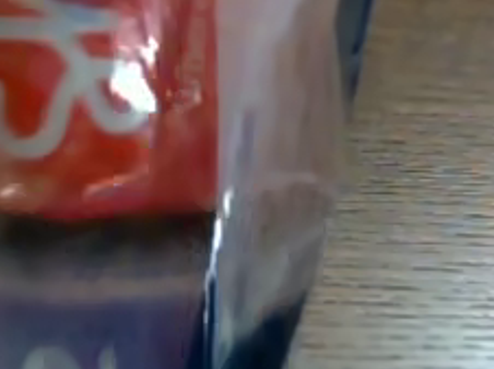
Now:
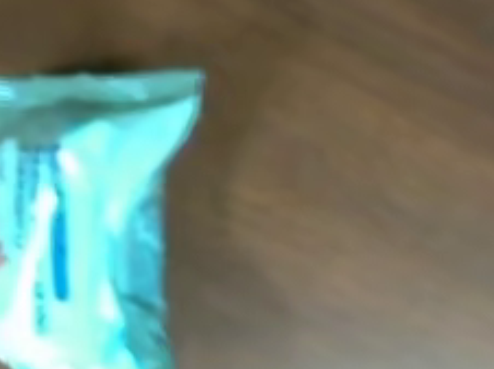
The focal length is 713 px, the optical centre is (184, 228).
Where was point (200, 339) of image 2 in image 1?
out of view
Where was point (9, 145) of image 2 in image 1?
out of view
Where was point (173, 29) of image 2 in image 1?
out of view
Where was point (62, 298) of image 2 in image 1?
out of view
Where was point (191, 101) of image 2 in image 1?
out of view
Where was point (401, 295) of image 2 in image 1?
out of view
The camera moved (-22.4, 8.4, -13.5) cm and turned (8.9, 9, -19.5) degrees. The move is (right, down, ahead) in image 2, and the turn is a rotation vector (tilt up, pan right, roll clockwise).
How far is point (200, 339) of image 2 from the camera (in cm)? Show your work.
Match in image 1: out of view, so can't triangulate
Depth by eye ≈ 27.6 cm
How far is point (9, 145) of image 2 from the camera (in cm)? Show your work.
Match in image 1: out of view, so can't triangulate
Depth by eye ≈ 22.0 cm
